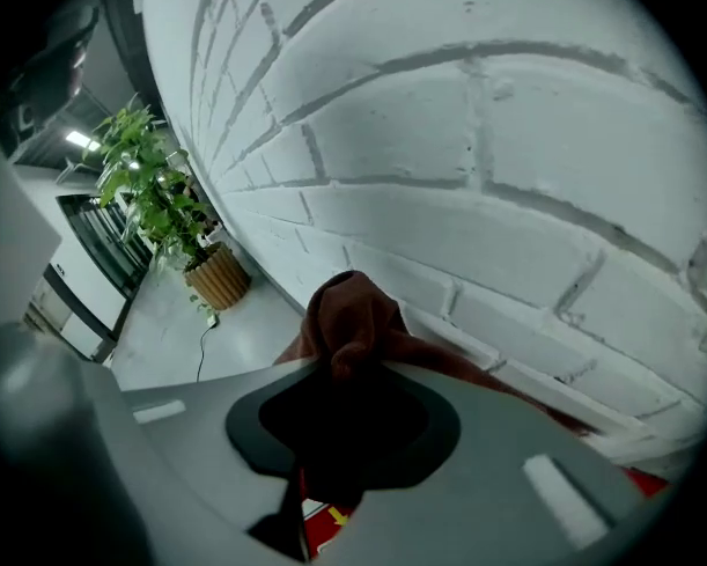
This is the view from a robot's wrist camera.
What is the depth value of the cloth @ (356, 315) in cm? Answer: Depth: 10.5 cm.
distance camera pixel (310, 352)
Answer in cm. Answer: The camera is 10.5 cm from pixel (310, 352).
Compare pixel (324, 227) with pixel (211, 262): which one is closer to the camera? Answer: Pixel (324, 227) is closest.
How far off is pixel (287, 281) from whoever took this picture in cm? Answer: Maybe 66.9 cm.
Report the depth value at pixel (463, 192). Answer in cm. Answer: Maybe 7.5 cm.
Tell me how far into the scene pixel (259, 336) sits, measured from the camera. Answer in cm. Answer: Its depth is about 89.7 cm.
